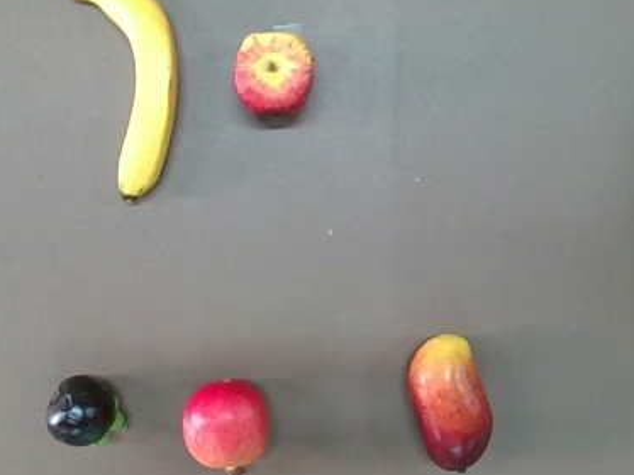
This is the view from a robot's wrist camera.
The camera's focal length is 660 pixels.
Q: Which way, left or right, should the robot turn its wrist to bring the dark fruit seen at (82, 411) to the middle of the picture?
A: left
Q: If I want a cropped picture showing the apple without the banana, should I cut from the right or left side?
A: left
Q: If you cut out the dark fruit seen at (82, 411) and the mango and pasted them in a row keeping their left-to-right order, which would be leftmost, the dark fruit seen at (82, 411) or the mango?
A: the dark fruit
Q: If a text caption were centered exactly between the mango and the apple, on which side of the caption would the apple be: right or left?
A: left
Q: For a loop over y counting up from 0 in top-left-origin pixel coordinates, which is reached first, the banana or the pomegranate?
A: the banana
